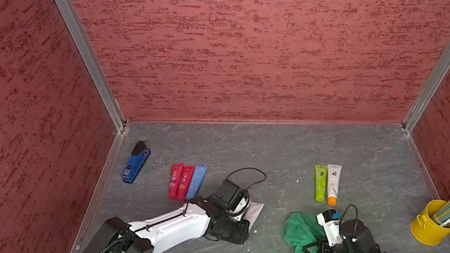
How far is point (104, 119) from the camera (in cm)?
116.3
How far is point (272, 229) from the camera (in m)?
0.94
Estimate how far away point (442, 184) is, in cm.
106.3
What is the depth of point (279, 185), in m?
1.05
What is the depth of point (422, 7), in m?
0.90
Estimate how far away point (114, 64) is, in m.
1.06
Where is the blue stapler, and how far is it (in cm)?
(140, 154), 112.5 cm
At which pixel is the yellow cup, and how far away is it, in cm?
(424, 229), 86.9 cm
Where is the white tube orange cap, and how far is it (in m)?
(334, 171), 1.069 m
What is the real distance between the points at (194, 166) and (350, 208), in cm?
55.6
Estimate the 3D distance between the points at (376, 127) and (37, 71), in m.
1.16
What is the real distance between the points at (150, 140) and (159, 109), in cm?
13.6
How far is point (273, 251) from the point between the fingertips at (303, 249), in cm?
9.2
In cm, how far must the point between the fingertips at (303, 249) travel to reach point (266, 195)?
22.9
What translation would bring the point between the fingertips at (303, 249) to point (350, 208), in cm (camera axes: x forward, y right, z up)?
12.8, 17.6, 9.4
